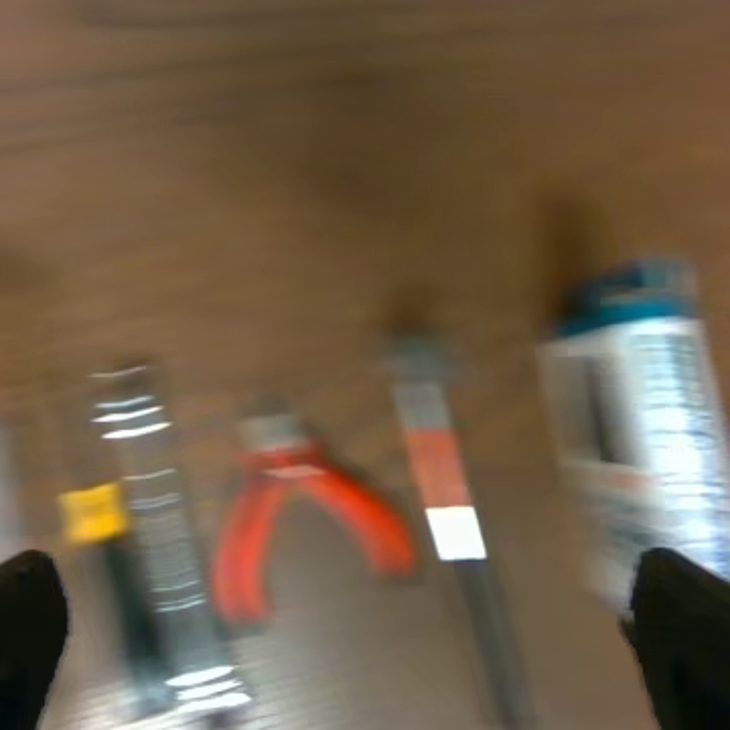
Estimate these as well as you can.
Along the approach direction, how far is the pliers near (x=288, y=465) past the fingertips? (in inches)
~7.1 in.
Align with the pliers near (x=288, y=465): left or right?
Left.
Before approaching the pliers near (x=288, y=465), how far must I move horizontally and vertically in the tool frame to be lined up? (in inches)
0.9 in to the left, then 3.8 in down.
